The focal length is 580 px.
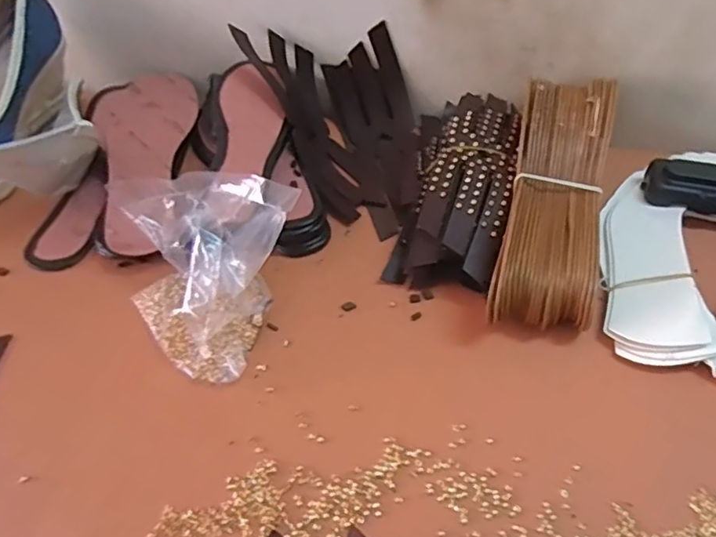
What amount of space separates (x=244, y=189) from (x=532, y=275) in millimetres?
218

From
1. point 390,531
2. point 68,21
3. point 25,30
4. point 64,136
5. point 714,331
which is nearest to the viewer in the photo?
point 390,531

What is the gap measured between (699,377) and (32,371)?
0.500 m

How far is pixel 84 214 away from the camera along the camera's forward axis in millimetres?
573

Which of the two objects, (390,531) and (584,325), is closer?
(390,531)

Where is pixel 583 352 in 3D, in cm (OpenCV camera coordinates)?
(17.9, 6.6, 42.7)

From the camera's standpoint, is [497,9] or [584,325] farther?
[497,9]

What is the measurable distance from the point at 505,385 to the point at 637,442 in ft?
0.339

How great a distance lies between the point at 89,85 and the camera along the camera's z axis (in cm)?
65.7

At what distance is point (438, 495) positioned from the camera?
1.212ft

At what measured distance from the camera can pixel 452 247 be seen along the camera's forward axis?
0.452 meters

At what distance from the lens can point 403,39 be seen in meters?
0.573

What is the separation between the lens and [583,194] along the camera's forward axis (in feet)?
1.513

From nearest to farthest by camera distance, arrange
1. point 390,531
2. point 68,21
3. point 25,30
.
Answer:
point 390,531 < point 25,30 < point 68,21

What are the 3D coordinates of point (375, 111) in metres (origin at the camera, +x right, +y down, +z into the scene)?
(0.024, -0.154, 0.612)

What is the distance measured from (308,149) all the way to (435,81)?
5.65 inches

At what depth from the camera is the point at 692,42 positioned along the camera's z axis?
0.502m

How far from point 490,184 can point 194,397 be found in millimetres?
284

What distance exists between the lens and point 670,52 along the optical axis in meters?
0.510

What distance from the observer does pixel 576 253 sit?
0.425 meters

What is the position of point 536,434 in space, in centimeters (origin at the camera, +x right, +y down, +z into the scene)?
(12.9, 12.0, 38.8)

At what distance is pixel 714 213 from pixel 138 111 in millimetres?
554

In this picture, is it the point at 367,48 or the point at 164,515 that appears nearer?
the point at 164,515
